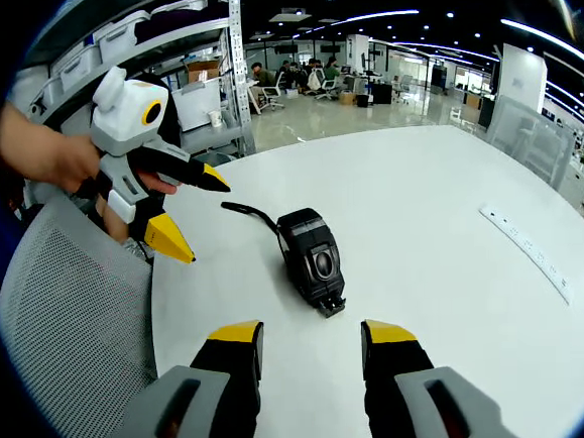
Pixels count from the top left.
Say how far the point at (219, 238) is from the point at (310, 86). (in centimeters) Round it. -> About 569 centimeters
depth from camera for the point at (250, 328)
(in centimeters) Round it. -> About 9 centimeters
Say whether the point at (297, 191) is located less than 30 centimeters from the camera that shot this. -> No
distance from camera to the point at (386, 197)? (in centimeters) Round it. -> About 35 centimeters
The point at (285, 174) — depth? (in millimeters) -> About 445 millimeters
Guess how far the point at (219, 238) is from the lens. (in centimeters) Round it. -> About 32 centimeters
